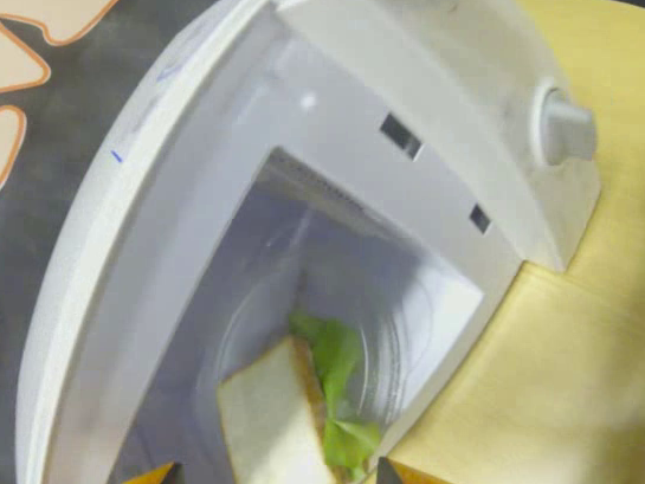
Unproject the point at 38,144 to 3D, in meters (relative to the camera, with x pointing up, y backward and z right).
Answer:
(0.152, -0.342, -0.321)

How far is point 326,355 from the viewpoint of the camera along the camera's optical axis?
0.266 m

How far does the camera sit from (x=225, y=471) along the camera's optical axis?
0.257m

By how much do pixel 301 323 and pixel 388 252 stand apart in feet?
0.309

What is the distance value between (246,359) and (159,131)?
0.267m

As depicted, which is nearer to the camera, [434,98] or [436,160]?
[434,98]

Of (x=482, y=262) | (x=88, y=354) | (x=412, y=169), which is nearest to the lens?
(x=88, y=354)

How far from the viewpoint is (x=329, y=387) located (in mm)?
249

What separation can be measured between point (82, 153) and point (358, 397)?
424 millimetres

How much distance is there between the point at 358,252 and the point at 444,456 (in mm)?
188

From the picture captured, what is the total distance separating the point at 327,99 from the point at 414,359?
184 millimetres

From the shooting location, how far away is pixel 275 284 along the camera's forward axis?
336 millimetres

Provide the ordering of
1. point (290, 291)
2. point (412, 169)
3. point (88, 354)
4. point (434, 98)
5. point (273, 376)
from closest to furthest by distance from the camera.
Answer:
point (88, 354), point (434, 98), point (412, 169), point (273, 376), point (290, 291)

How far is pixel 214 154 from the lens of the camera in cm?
10.8

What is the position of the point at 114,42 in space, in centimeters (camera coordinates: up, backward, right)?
(30.0, -35.5, -23.5)

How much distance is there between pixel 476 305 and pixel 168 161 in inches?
7.70

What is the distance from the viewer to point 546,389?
8.00 inches

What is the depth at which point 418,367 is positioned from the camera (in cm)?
22.4

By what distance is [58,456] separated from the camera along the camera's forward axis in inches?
3.64

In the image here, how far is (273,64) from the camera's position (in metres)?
0.106

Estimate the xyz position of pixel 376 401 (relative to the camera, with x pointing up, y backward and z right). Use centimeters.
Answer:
(-11.8, -22.9, 3.9)

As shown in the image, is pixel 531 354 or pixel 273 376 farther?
pixel 273 376

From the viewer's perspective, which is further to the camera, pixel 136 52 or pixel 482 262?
pixel 136 52
